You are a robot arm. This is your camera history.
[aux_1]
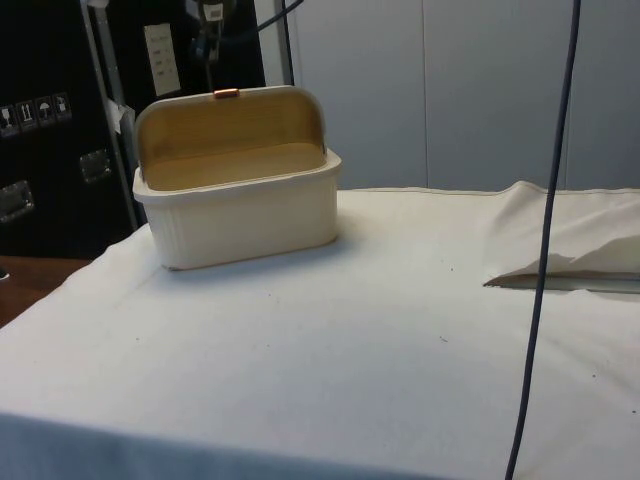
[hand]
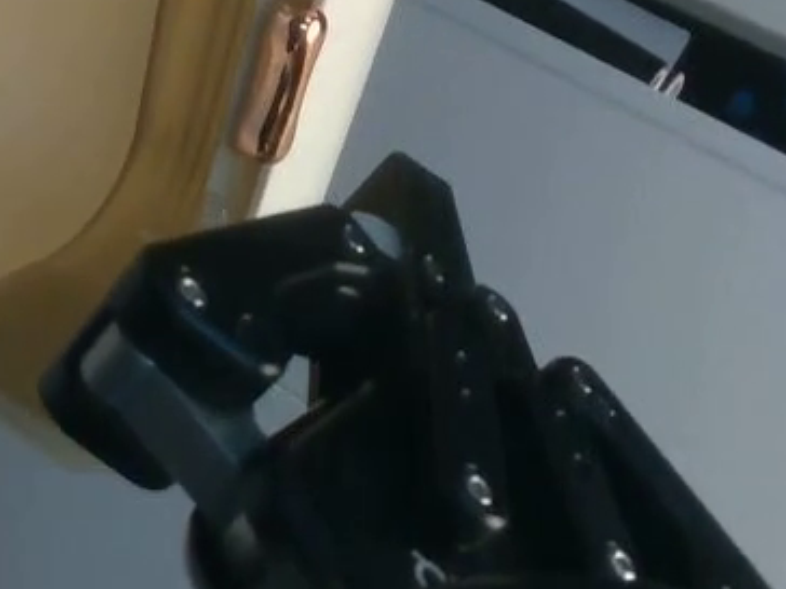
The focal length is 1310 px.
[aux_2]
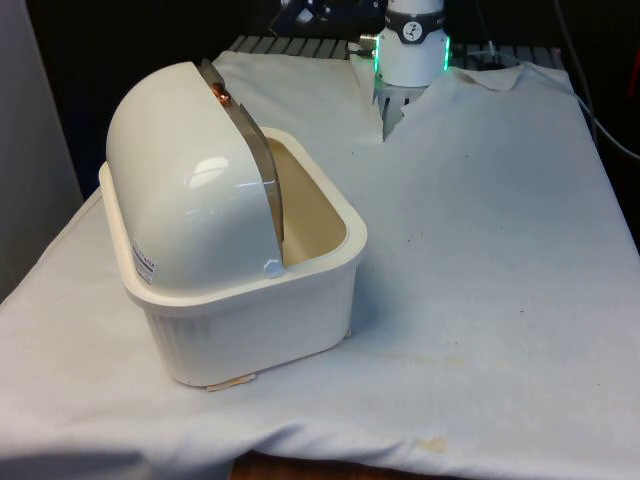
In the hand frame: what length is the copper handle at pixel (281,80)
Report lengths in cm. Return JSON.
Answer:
{"estimate_cm": 4.1}
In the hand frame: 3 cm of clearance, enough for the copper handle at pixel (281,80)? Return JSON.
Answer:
{"estimate": true}
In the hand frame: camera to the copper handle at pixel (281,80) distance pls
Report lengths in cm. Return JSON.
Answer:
{"estimate_cm": 33.0}
